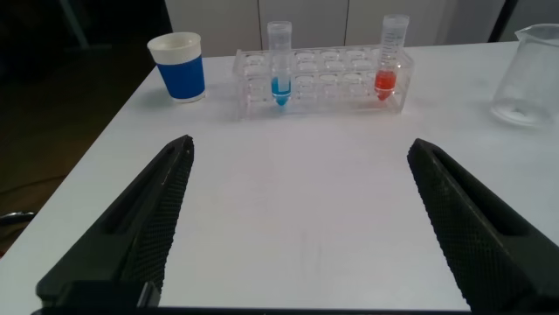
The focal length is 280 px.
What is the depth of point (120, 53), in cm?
273.8
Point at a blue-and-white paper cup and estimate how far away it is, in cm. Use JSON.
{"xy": [179, 77], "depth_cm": 42.7}
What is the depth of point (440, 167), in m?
0.097
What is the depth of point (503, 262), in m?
0.068
